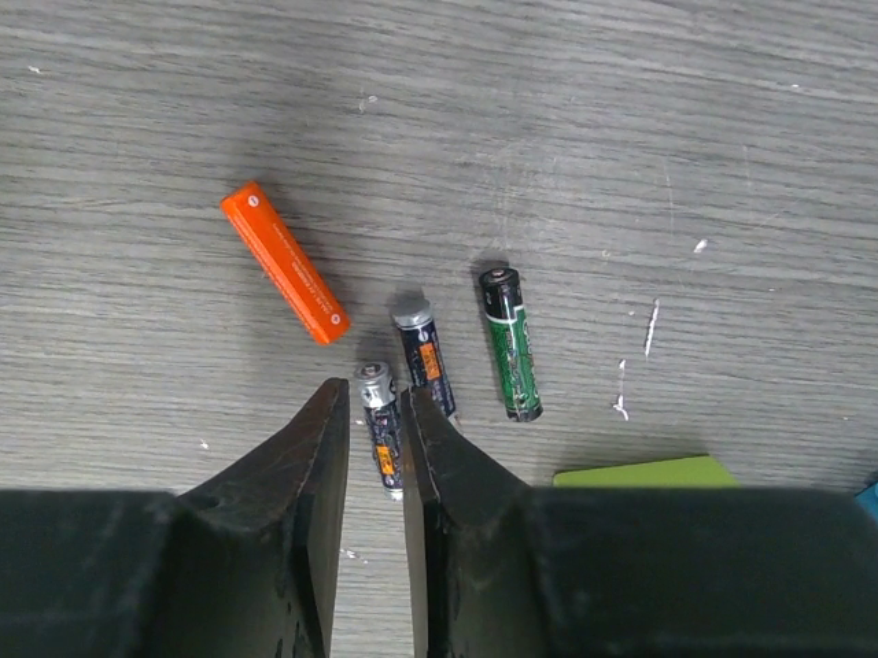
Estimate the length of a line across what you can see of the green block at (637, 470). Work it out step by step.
Real size: about 4.5 cm
Edge pixels: (575, 470), (726, 470)
Apparent size = 726 - 575 = 151 px
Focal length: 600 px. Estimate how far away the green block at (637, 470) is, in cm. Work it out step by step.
Distance = focal length * real size / apparent size = 600 * 4.5 / 151 = 17.9 cm
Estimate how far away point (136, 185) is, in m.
0.140
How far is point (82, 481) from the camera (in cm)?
17.3
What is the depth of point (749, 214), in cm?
15.2
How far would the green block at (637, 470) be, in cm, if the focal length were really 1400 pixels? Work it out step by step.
Distance = focal length * real size / apparent size = 1400 * 4.5 / 151 = 41.7 cm
